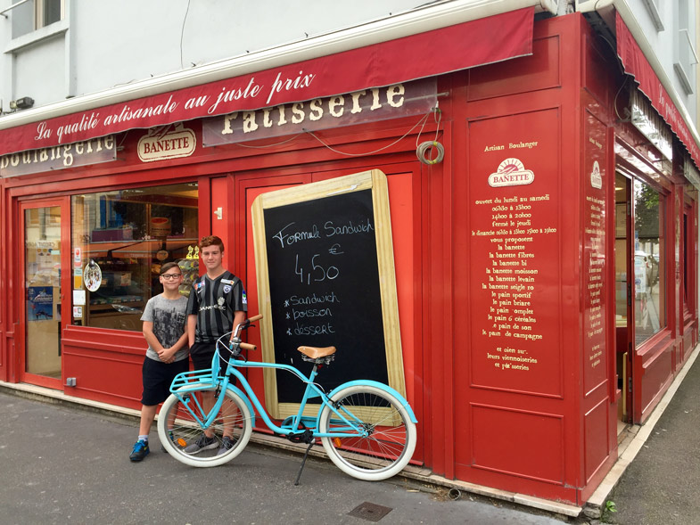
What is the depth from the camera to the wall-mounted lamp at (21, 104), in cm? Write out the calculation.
Edges: (9, 106), (34, 100)
Actual size parallel to the image plane ≈ 34.5 cm
Size in pixels = √((34 - 9)² + (106 - 100)²) = 26 px
Focal length ≈ 540 px
Depth = focal length · actual size / size in pixels = 540 · 34.5 / 26 = 716.5 cm
